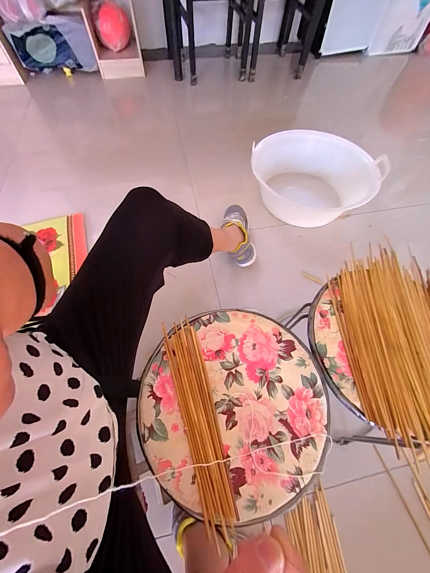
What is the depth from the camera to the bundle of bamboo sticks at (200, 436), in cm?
34.0
